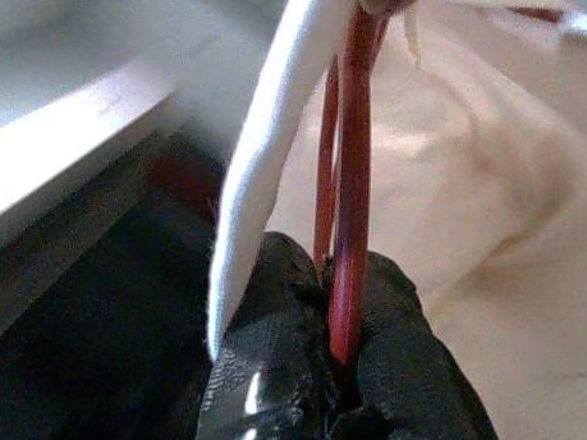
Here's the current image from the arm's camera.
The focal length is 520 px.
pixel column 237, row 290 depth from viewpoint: 68 millimetres
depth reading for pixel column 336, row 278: 64 millimetres
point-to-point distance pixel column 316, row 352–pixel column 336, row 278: 9 millimetres
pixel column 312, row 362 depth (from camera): 60 millimetres
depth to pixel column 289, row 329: 63 millimetres
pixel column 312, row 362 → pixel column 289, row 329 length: 5 millimetres
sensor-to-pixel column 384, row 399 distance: 59 millimetres
